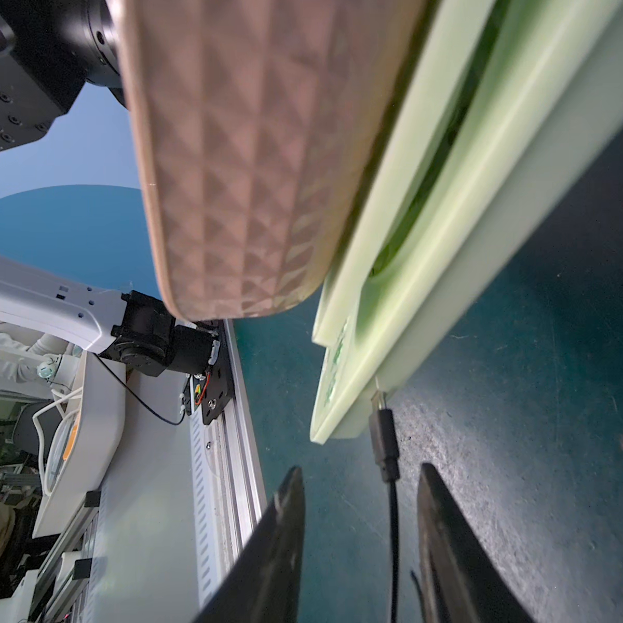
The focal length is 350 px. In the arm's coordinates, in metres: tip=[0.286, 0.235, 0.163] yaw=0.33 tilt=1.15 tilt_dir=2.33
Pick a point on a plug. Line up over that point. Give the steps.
Plug: at (381, 435)
Where the gripper would land: (544, 500)
Offset right in the picture ≈ 0.010 m, ignoring height (the point only appears left of the landing spot because of the viewpoint)
Offset up in the picture ≈ 0.013 m
Picture right, in the arm's axes = (cos(yaw), sin(yaw)) = (cos(0.33), sin(0.33)) = (0.946, 0.324)
Picture up, in the arm's axes = (-sin(yaw), cos(yaw)) = (-0.324, 0.946)
Move = offset right × picture right + offset up × picture up = 0.010 × (0.946, 0.324) + 0.013 × (-0.324, 0.946) = (0.005, 0.016) m
Goal = tip + move = (0.286, 0.235) + (0.005, 0.016) = (0.291, 0.251) m
Distance to move = √(0.005² + 0.016²) = 0.017 m
Lined up before moving (within 0.02 m)? 0.017 < 0.02, so yes
